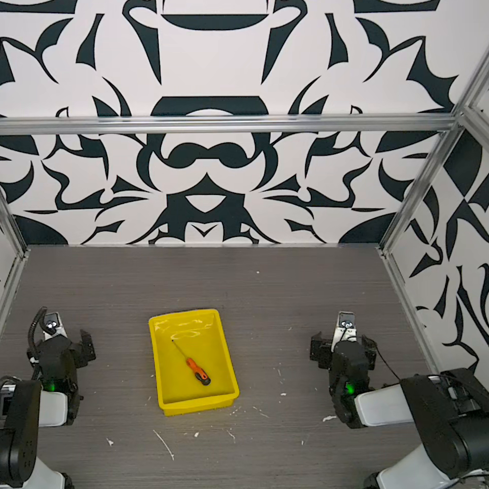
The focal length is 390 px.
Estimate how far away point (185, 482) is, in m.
0.804
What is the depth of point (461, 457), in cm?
45.5
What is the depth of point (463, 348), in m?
0.943
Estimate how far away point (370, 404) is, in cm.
66.5
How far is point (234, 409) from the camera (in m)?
0.899
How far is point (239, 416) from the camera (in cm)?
89.3
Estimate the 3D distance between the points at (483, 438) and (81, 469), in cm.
72.0
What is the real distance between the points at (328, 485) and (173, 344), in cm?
47.0
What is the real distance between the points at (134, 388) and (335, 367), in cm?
46.3
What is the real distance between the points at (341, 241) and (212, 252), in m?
0.430
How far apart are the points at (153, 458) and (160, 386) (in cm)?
15.2
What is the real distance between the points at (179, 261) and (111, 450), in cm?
61.6
